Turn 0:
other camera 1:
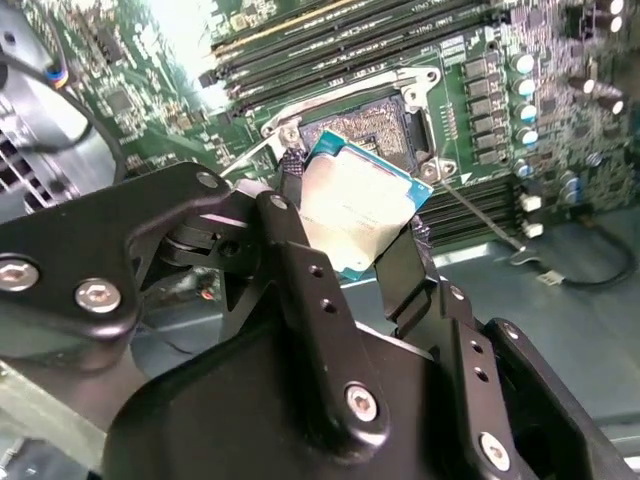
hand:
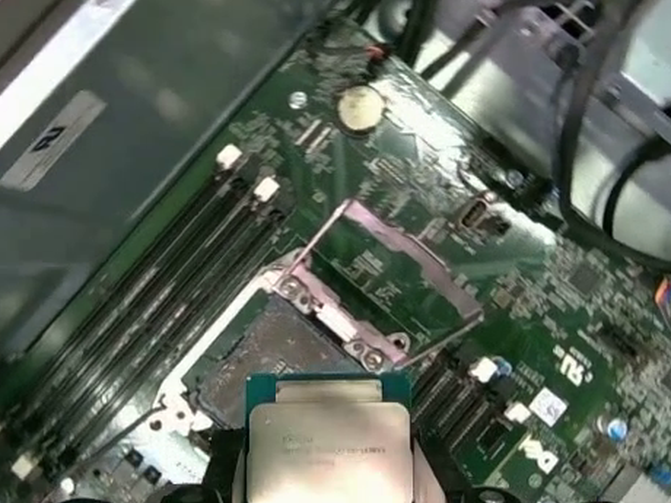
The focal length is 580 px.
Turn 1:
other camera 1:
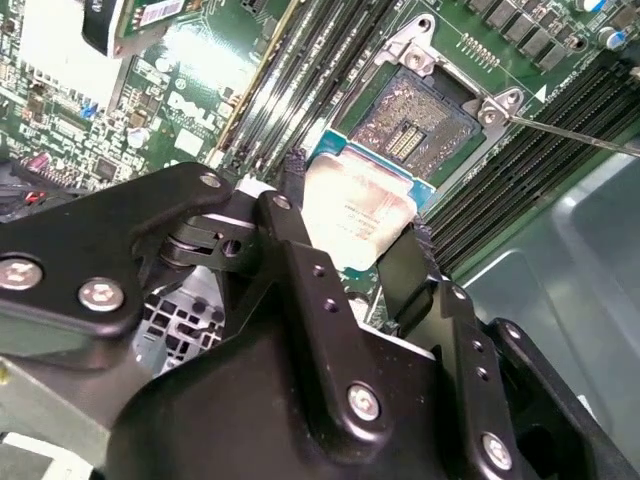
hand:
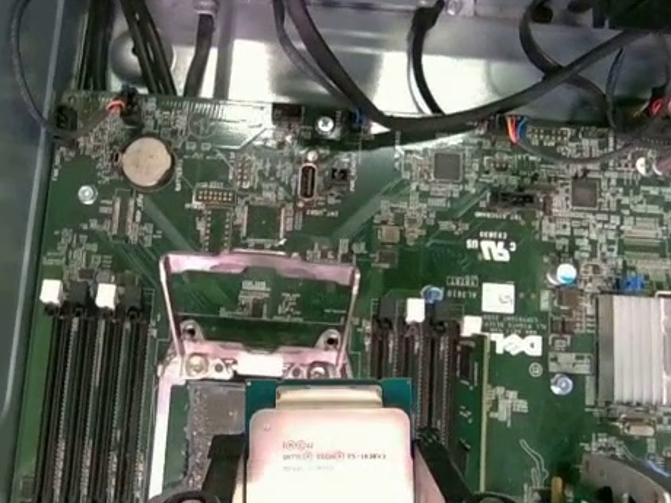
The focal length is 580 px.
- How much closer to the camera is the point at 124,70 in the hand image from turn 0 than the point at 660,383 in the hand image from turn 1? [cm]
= 8.9
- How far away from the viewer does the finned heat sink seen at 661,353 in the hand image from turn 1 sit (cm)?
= 23.2
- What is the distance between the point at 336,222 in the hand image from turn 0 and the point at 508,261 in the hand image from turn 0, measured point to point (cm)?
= 7.7
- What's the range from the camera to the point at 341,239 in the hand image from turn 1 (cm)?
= 23.6
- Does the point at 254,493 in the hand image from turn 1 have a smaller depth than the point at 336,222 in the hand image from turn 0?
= Yes
